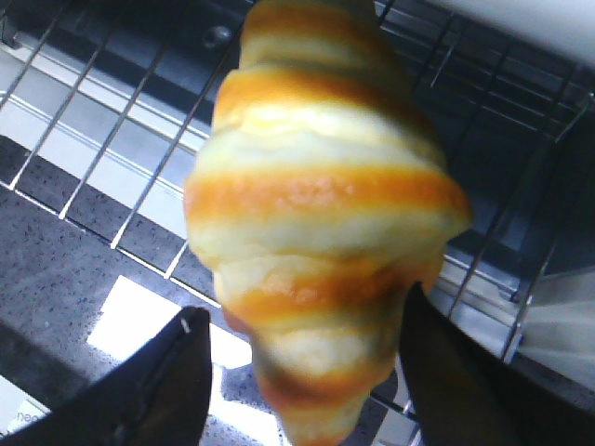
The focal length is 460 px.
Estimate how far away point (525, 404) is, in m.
0.069
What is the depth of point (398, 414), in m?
0.183
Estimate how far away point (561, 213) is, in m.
0.195
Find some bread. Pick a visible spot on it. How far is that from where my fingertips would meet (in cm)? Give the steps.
Where the fingertips would meet: at (306, 337), depth ≈ 11.7 cm
Bread: at (323, 203), depth ≈ 10.5 cm
Ahead = object depth − fingertip depth = 10.5 − 11.7 = -1.2 cm
Right of the fingertips ≈ 0.4 cm
Down from the fingertips ≈ -3.4 cm
Total distance = √(ahead² + right² + down²) = √((-1.2)² + 0.4² + (-3.4)²) = 3.6 cm
